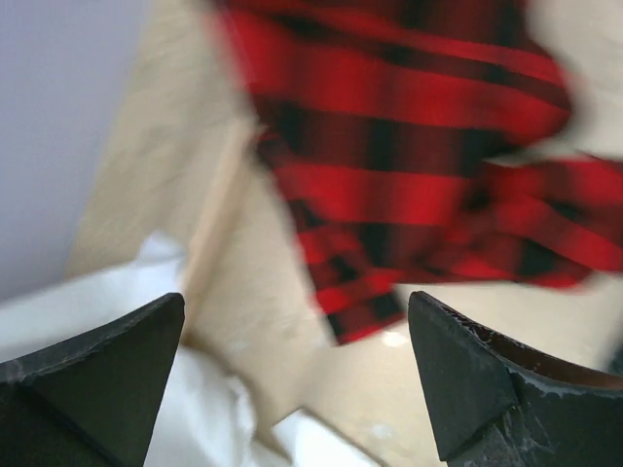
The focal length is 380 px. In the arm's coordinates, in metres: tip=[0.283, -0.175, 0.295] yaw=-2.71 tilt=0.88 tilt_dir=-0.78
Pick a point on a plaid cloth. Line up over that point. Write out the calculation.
Plaid cloth: pixel (390, 102)
Spot straight below the gripper: (388, 261)
Error right in the picture ~ 0.005 m
Error up in the picture ~ 0.123 m
Picture right, in the arm's axes = (cos(yaw), sin(yaw)) = (cos(-2.71), sin(-2.71)) = (-0.908, -0.418)
Picture up, in the arm's axes = (-sin(yaw), cos(yaw)) = (0.418, -0.908)
Move = error right * picture right + error up * picture up = 0.005 * (-0.908, -0.418) + 0.123 * (0.418, -0.908) = (0.047, -0.114) m
New position = tip + move = (0.283, -0.175) + (0.047, -0.114) = (0.330, -0.289) m
Length of the move = sqrt(0.047**2 + (-0.114)**2) = 0.123 m
Lined up before moving (within 0.02 m)? 0.123 >= 0.02, so no
